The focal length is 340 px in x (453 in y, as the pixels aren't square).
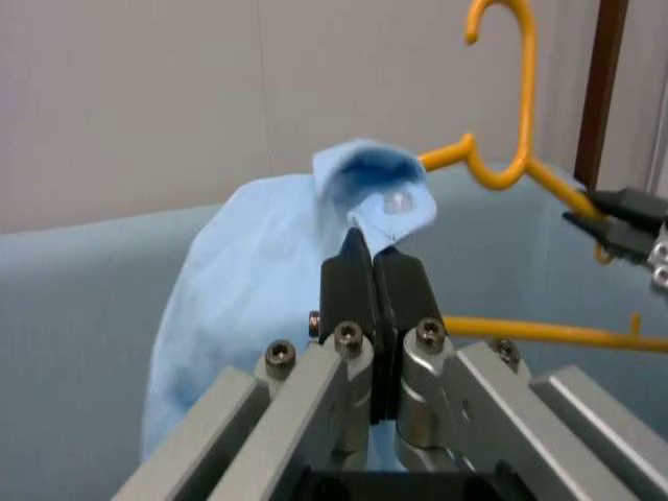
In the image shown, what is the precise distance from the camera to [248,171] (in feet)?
2.309

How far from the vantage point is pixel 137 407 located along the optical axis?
2.004ft

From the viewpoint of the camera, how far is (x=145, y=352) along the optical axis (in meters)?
0.590

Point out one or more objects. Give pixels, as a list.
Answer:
- collar (381,183)
- shirt (261,283)

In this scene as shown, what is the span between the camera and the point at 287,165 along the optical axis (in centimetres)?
72.3
